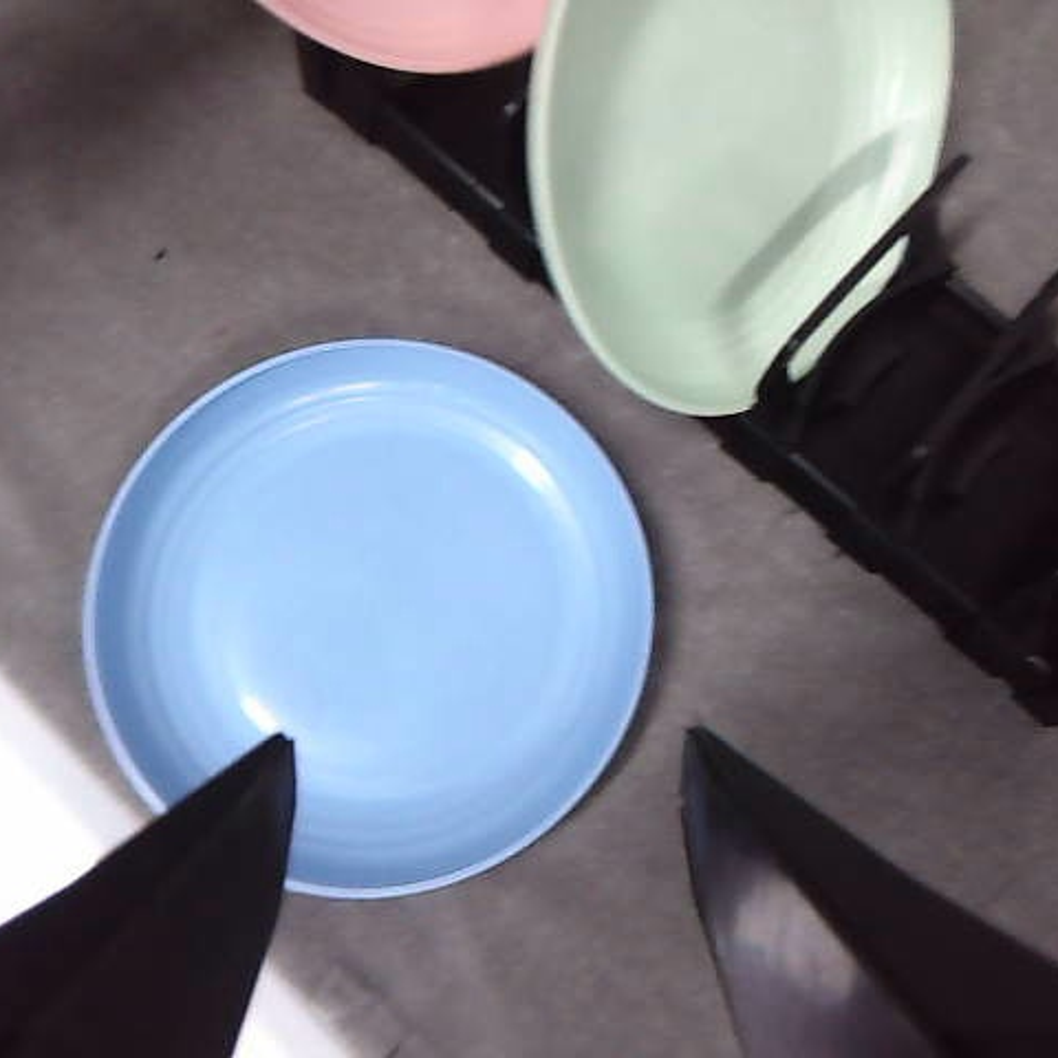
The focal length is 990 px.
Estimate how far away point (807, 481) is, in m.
0.385
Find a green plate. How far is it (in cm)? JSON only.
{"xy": [724, 186], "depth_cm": 37.6}
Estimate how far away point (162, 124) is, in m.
0.431
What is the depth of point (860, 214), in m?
0.400
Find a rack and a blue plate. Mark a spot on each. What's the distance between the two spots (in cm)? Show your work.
Rack: at (955, 472), depth ≈ 39.0 cm
Blue plate: at (371, 607), depth ≈ 37.3 cm
Gap across the image ≈ 23.2 cm
Depth gap = 39.0 - 37.3 = 1.7 cm
Total distance = sqrt(gap across the image^2 + depth gap^2) = sqrt(23.2^2 + 1.7^2) = 23.3 cm
